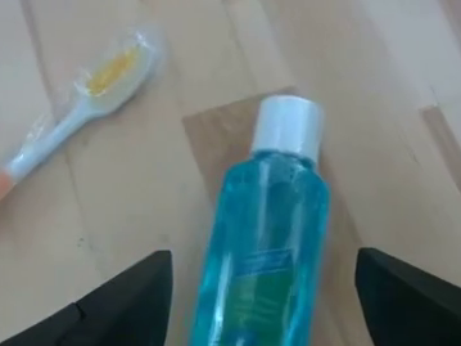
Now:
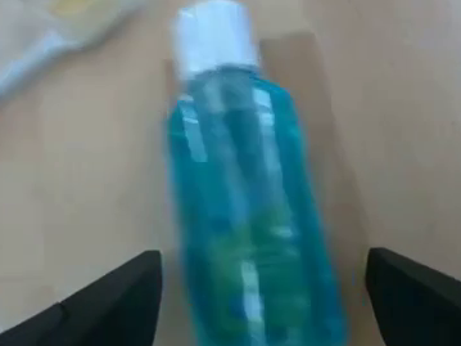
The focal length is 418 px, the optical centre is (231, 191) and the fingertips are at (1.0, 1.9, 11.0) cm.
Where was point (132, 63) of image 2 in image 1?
[154, 124]
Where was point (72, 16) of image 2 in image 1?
[103, 89]
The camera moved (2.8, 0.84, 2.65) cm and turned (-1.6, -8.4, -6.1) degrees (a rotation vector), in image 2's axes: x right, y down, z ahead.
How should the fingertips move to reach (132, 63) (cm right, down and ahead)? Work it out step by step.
In image 1: (154, 124)
Lens distortion: small
Corrected for the turn = (154, 124) rotated by (1.6, 8.4, 6.1) degrees = (224, 109)
Shift in x = 224 - 132 = 92 px
Pixels from centre = 224 - 231 = -7 px
Depth = (focal length * move right - pixels from centre * move ahead) / shift = (418 * 2.8 - (-7) * 2.65) / 92 = (1170.4 - (-18.55)) / 92 = 1188.95 / 92 = 12.9 cm
Right of the camera = (x - centre x) * depth / focal length = (132 - 231) * 12.9 / 418 = -3.1 cm
Down from the camera = (y - centre y) * depth / focal length = (63 - 191) * 12.9 / 418 = -4.0 cm
Offset = (right, down, depth) - fingertips = (-3.1, -4.0, 12.9) - (1.0, 1.9, 11.0) = (-4.1, -5.9, 1.9) cm
Would closing now pinch that exact spot? no
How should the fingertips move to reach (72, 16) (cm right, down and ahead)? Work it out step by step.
In image 1: (103, 89)
Lens distortion: small
Corrected for the turn = (103, 89) rotated by (1.6, 8.4, 6.1) degrees = (179, 70)
Shift in x = 179 - 72 = 107 px
Pixels from centre = 179 - 231 = -52 px
Depth = (focal length * move right - pixels from centre * move ahead) / shift = (418 * 2.8 - (-52) * 2.65) / 107 = (1170.4 - (-137.8)) / 107 = 1308.2 / 107 = 12.2 cm
Right of the camera = (x - centre x) * depth / focal length = (72 - 231) * 12.2 / 418 = -4.6 cm
Down from the camera = (y - centre y) * depth / focal length = (16 - 191) * 12.2 / 418 = -5.1 cm
Offset = (right, down, depth) - fingertips = (-4.6, -5.1, 12.2) - (1.0, 1.9, 11.0) = (-5.6, -7.0, 1.2) cm
Would closing now pinch that exact spot? no
